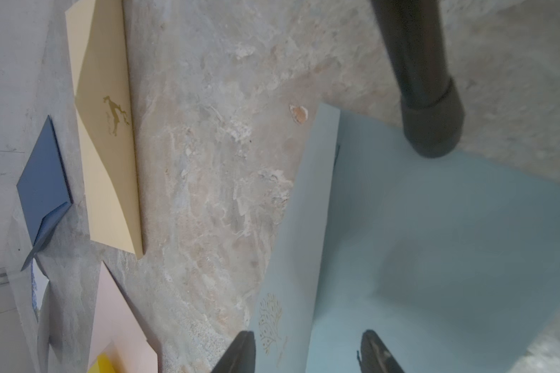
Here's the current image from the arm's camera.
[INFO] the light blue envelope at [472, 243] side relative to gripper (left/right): right
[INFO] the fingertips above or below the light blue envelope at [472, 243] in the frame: below
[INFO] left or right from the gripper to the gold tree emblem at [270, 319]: left
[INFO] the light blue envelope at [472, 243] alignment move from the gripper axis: 6.4 cm right and 3.5 cm up
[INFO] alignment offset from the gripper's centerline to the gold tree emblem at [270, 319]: 2.2 cm left and 3.5 cm down
